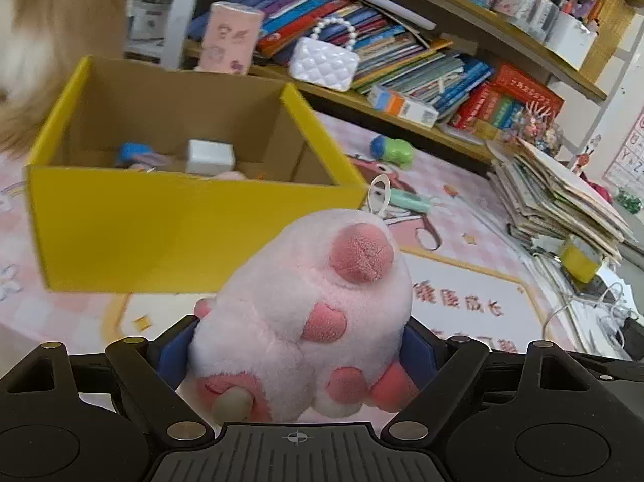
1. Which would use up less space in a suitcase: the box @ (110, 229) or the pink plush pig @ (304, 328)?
the pink plush pig
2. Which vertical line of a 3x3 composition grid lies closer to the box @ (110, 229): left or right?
left
